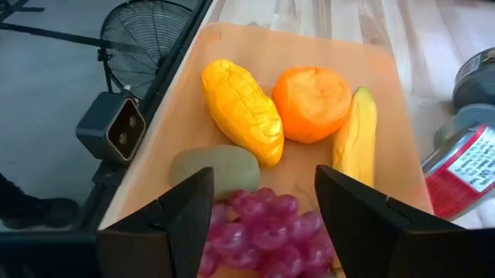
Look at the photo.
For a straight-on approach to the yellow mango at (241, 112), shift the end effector 0.6 inches to the left and 0.1 inches up.
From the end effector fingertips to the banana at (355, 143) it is 5.3 inches.
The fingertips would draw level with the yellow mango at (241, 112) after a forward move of 4.3 inches.
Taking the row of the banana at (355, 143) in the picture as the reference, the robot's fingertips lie below it.
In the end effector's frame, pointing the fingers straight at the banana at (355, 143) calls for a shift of 3.2 inches to the right and 0.9 inches down.
